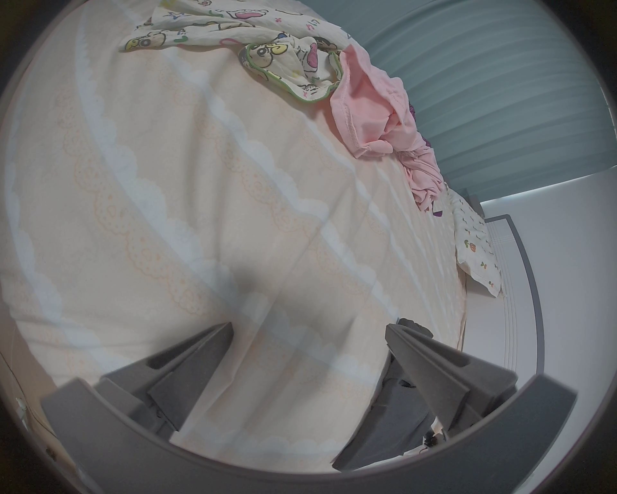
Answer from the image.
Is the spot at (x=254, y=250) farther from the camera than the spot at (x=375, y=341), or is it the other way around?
The spot at (x=375, y=341)
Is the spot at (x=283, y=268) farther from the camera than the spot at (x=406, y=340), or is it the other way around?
The spot at (x=283, y=268)
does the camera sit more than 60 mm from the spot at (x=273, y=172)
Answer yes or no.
Yes
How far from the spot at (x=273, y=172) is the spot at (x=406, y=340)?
128 mm
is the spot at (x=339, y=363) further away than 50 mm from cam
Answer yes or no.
Yes
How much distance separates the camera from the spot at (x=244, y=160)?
95 mm
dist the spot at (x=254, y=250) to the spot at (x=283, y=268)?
21 mm
